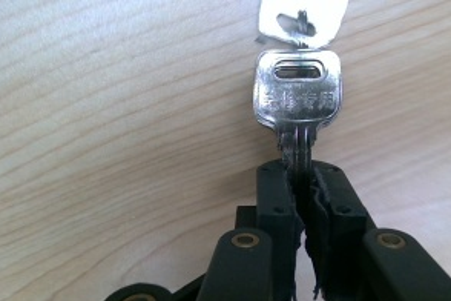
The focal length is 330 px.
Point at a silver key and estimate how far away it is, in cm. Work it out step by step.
Location: (296, 95)
Edges: (297, 51), (297, 183)
Size in pixels = 183 - 51 = 132 px
Physical size: about 3.5 cm
Depth = focal length * physical size / size in pixels = 330 * 3.5 / 132 = 8.8 cm
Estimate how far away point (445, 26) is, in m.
0.105
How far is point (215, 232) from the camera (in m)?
0.120
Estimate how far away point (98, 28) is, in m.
0.099
